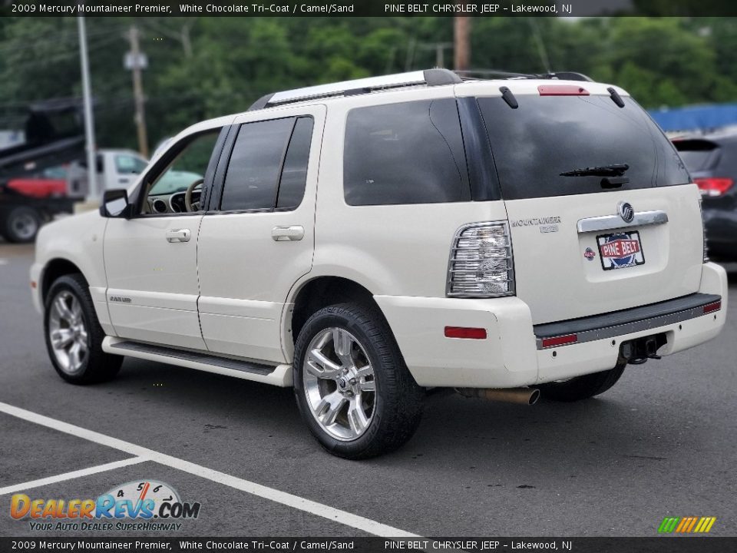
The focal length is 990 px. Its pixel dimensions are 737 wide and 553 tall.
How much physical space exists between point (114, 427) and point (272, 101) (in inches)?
85.6

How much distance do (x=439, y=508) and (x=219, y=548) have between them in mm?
983

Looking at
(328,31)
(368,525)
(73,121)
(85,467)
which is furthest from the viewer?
(328,31)

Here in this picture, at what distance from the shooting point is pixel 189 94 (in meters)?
60.5

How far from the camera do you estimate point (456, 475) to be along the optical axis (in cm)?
480

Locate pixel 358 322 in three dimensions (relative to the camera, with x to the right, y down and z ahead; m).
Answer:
(-0.05, 0.23, 4.91)

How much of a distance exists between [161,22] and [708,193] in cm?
6325

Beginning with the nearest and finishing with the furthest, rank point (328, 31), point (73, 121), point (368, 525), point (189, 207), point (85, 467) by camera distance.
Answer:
1. point (368, 525)
2. point (85, 467)
3. point (189, 207)
4. point (73, 121)
5. point (328, 31)

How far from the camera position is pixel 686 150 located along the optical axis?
10930 mm

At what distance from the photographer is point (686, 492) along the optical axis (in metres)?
4.44

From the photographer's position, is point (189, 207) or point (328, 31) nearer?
point (189, 207)

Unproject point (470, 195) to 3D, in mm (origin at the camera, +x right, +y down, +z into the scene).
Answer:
(469, -373, 4551)

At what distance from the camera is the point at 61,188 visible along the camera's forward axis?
23.0 metres

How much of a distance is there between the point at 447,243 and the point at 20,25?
171 feet

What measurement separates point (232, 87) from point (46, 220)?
42237 mm

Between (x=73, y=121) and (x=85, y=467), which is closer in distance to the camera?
(x=85, y=467)

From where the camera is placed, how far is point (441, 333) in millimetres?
4566

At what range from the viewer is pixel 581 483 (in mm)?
4625

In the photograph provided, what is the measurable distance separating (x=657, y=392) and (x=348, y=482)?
255 centimetres

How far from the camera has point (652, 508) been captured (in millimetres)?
4258

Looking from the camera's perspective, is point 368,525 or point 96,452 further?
point 96,452

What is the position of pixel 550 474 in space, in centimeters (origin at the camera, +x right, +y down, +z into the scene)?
(88, 96, 478)

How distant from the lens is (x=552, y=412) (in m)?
5.96
